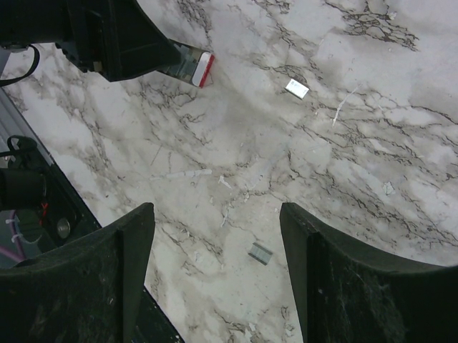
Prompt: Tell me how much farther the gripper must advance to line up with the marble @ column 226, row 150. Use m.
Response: 0.133

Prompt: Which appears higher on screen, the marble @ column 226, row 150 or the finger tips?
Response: the marble @ column 226, row 150

